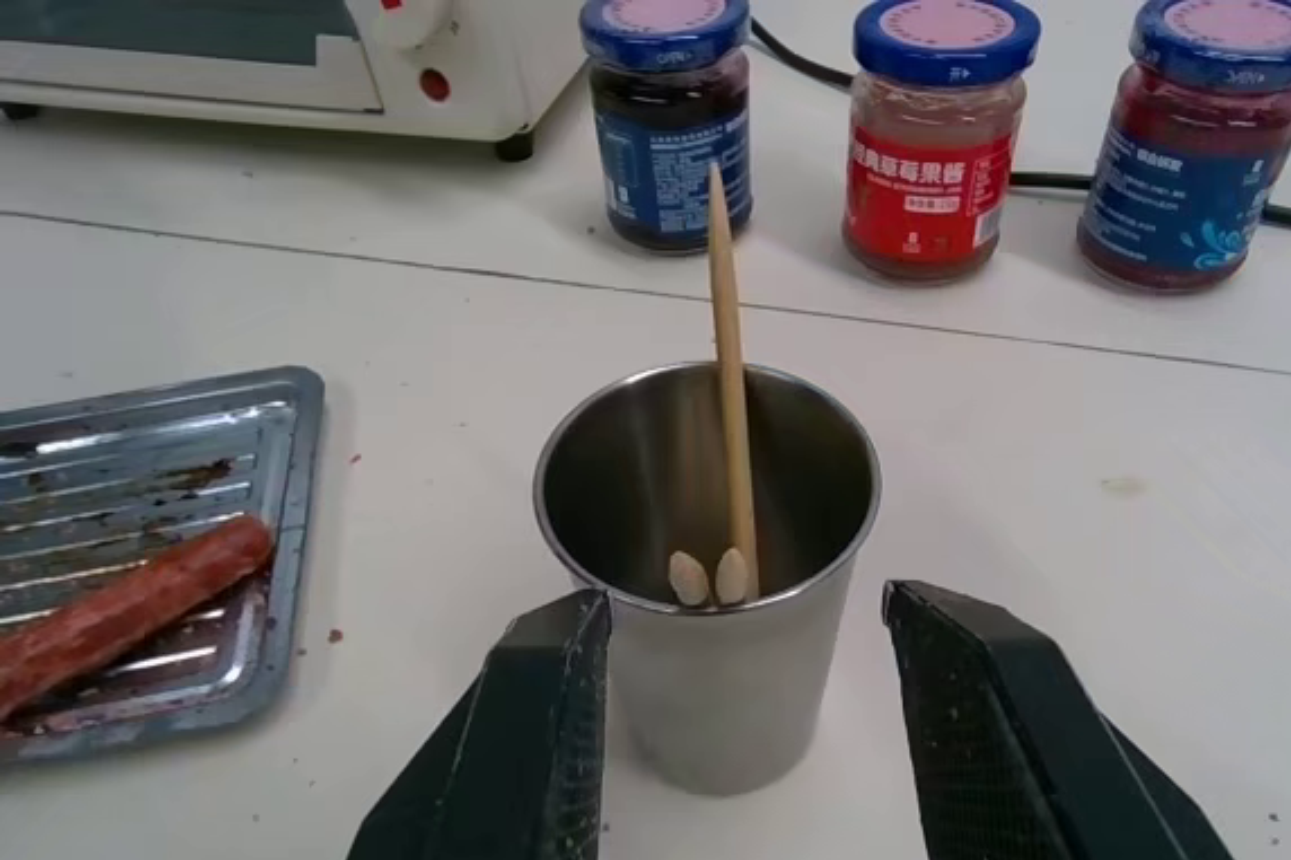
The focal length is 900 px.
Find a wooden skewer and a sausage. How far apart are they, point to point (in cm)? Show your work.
Wooden skewer: pixel (718, 231), depth ≈ 18.2 cm
Sausage: pixel (86, 633), depth ≈ 22.7 cm
Gap in the image plane ≈ 18.4 cm
Depth gap = 22.7 - 18.2 = 4.5 cm
Straight-line distance = √(gap in the image plane² + depth gap²) = √(18.4² + 4.5²) = 18.9 cm
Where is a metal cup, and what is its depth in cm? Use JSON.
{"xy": [714, 687], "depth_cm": 17.7}
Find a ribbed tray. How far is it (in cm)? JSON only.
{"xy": [113, 479], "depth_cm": 28.4}
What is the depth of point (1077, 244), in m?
0.363
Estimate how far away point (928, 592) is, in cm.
9.7
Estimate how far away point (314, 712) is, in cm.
23.5
